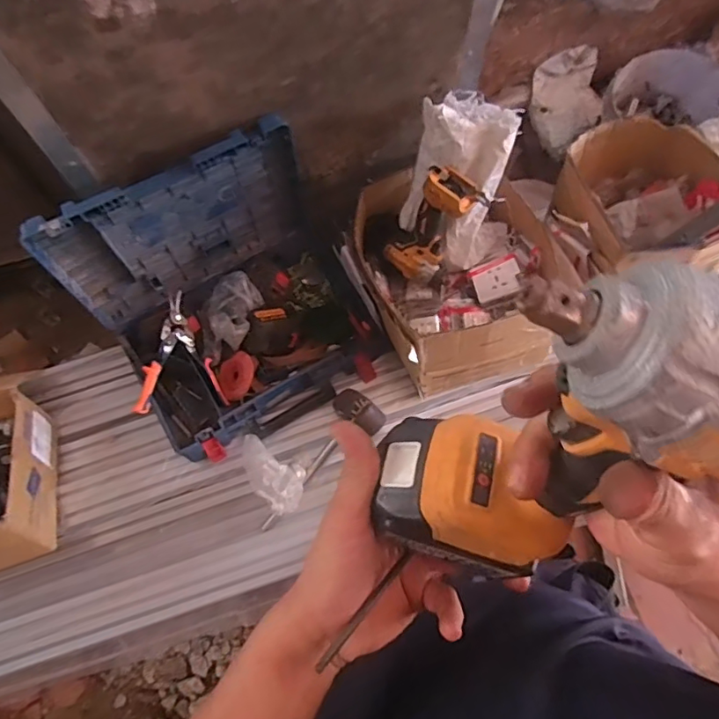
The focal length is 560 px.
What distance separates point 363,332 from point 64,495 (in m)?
0.652

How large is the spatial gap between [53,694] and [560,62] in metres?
2.179

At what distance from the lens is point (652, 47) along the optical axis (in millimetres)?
1806

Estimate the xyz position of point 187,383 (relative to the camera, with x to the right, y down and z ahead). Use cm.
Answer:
(-35.3, 4.9, 113.8)

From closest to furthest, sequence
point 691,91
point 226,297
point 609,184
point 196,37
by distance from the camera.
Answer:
point 196,37, point 226,297, point 609,184, point 691,91

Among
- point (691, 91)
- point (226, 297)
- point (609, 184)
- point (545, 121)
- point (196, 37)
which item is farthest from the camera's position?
point (545, 121)

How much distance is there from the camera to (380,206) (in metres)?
1.111

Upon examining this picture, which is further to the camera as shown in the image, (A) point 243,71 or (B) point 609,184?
(B) point 609,184

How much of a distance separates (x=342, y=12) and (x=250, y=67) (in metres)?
0.156

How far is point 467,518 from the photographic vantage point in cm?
29.8

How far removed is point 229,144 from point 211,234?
21.6 cm

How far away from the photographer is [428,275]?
1.034m

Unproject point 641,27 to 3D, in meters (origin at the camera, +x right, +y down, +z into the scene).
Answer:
(0.879, -1.032, 1.740)

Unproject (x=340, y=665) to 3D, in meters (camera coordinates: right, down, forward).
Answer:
(-0.012, 0.193, 0.347)

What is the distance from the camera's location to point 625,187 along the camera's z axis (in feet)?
3.796

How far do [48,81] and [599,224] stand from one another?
862mm

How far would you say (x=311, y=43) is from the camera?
84.4cm

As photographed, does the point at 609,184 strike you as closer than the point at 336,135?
No

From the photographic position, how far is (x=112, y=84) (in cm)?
79.0

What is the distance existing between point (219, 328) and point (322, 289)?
0.258 metres

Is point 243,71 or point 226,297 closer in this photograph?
point 243,71

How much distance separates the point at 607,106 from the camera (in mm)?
1429

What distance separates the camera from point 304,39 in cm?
83.3
